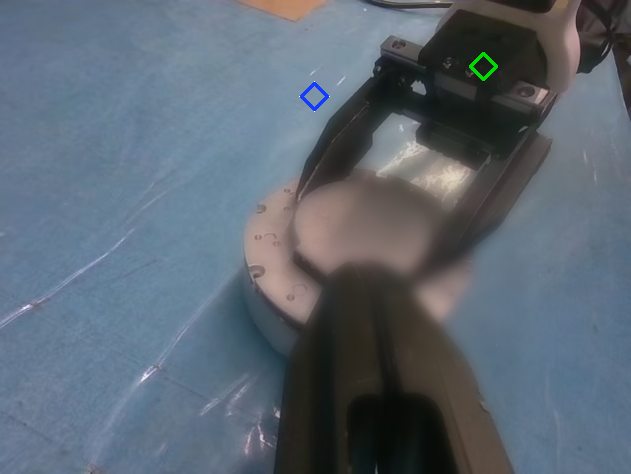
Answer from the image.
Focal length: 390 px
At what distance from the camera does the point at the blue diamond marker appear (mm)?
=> 309
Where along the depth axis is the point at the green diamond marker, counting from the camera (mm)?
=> 145
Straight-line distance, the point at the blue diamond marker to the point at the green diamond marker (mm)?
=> 184
